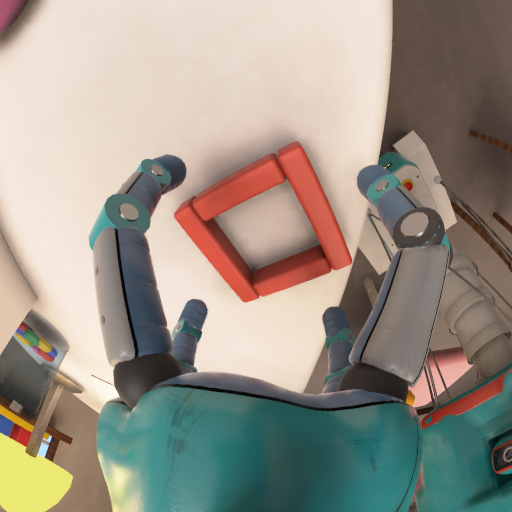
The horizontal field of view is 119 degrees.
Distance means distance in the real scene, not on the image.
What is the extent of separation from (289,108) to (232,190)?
0.182 ft

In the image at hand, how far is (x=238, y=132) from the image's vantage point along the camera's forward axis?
0.126 metres

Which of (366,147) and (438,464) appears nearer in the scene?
(366,147)

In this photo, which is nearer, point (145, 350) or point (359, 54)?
point (145, 350)

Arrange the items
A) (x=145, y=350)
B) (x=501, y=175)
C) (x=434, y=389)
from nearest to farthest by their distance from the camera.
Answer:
(x=145, y=350)
(x=434, y=389)
(x=501, y=175)

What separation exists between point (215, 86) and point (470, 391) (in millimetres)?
546

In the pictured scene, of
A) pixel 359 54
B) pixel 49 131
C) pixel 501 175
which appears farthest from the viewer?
pixel 501 175

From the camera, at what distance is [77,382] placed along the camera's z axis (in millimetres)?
459

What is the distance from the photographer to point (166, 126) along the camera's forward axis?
12.4 centimetres

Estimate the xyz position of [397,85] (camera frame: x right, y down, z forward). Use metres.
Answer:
(0.519, -0.625, 0.647)

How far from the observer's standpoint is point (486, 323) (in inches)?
13.83

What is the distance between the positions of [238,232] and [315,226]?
2.10 inches

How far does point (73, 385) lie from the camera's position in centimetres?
44.5

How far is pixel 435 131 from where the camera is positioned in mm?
721

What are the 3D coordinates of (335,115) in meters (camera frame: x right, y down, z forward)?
(0.044, -0.077, 0.115)

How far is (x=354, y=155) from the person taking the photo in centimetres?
12.8

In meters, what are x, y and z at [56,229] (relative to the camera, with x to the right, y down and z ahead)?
(-0.183, -0.024, 0.174)

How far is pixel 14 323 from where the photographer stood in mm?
197

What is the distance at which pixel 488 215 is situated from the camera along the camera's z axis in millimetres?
889

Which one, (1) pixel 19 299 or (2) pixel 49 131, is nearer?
(2) pixel 49 131

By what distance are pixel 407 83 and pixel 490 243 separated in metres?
0.677

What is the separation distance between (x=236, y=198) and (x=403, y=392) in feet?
0.385

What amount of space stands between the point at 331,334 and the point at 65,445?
204.7 centimetres
